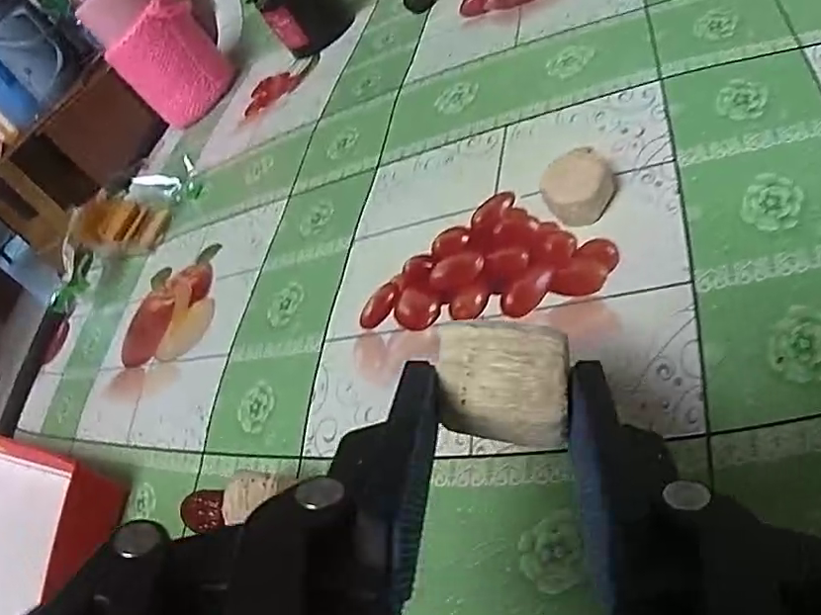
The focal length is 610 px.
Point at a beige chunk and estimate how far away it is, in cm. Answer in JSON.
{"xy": [501, 373], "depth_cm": 11.5}
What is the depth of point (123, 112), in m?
1.317
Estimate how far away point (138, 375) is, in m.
0.273
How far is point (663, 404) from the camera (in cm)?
15.0
